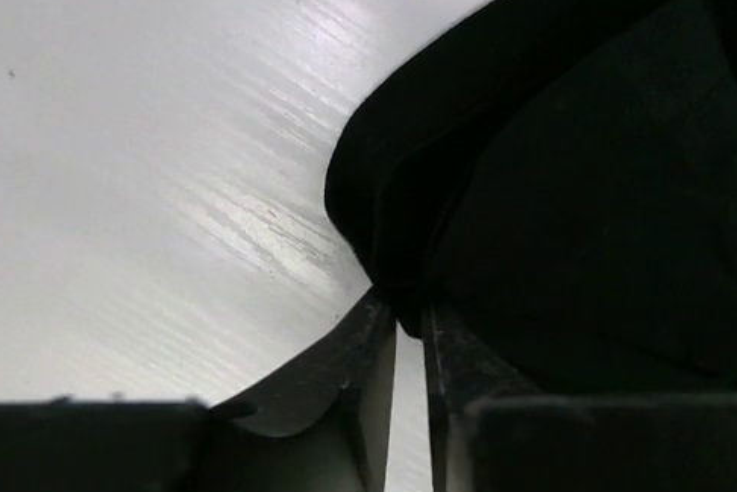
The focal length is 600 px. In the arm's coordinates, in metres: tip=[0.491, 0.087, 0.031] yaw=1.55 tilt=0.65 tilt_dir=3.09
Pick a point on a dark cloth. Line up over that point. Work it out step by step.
Dark cloth: pixel (645, 166)
Spot straight below the gripper: (409, 285)
Error right in the picture ≈ 0.059 m
Error up in the picture ≈ 0.031 m
Picture right, in the arm's axes = (cos(yaw), sin(yaw)) = (cos(1.55), sin(1.55)) = (0.021, 1.000)
Picture up, in the arm's axes = (-sin(yaw), cos(yaw)) = (-1.000, 0.021)
Move = error right × picture right + error up × picture up = 0.059 × (0.021, 1.000) + 0.031 × (-1.000, 0.021) = (-0.030, 0.060) m
New position = tip + move = (0.491, 0.087) + (-0.030, 0.060) = (0.461, 0.147) m
Distance to move = √((-0.030)² + 0.060²) = 0.067 m
Already lined up (within 0.02 m)? 0.067 ≥ 0.02, so no
